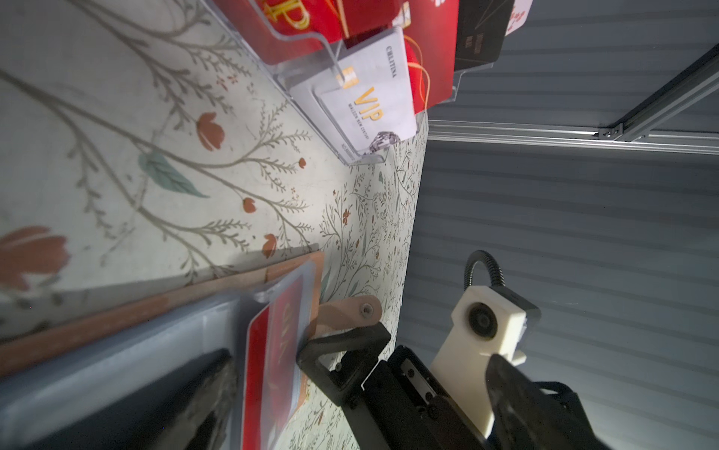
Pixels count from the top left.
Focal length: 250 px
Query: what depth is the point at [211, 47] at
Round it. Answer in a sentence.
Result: The z-distance from the camera to the point at [211, 47] is 8 centimetres.
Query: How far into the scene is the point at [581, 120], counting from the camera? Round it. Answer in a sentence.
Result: The camera depth at the point at [581, 120] is 60 centimetres.
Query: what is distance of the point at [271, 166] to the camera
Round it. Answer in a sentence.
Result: The camera is separated from the point at [271, 166] by 12 centimetres.
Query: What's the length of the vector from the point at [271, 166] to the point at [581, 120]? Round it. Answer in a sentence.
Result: The 3D distance between the point at [271, 166] and the point at [581, 120] comes to 77 centimetres.
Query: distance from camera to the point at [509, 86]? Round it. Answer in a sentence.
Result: The picture puts the point at [509, 86] at a depth of 53 centimetres.
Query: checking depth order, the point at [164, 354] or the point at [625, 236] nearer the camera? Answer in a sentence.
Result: In this photo, of the point at [164, 354] and the point at [625, 236], the one closer to the camera is the point at [164, 354].
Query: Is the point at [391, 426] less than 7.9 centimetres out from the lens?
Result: No
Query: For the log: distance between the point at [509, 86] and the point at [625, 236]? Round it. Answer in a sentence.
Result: From the point at [509, 86] to the point at [625, 236] it is 43 centimetres.
